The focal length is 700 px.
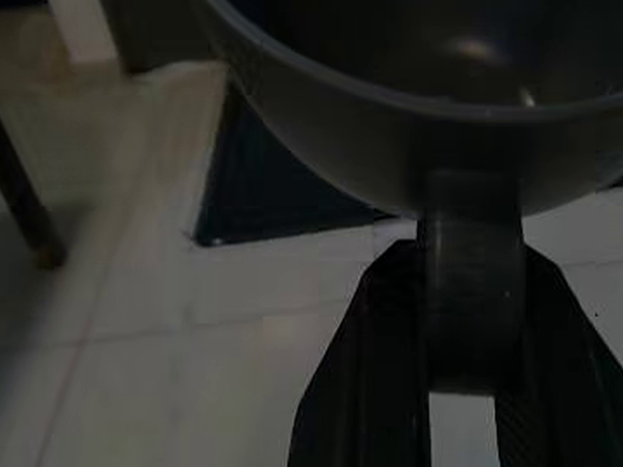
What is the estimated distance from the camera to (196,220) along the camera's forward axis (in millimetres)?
1445

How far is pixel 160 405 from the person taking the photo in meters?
1.088

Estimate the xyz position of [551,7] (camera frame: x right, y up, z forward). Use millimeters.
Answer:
(53, 49, 146)

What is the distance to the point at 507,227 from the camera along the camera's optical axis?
0.269 feet

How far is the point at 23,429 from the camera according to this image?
3.616 ft

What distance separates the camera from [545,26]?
5.81 inches

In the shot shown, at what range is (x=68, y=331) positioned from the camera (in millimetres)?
1253

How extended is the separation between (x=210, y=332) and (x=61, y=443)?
0.263m

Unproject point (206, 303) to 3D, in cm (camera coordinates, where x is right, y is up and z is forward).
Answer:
(-17.6, -11.8, 124.5)

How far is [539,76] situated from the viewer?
149 millimetres

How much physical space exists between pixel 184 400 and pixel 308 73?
105.2 cm

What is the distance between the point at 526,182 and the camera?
0.297ft

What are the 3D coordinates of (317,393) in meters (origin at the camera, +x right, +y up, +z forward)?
(0.001, -0.022, 0.101)

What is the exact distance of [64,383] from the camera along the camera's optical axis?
1161 millimetres
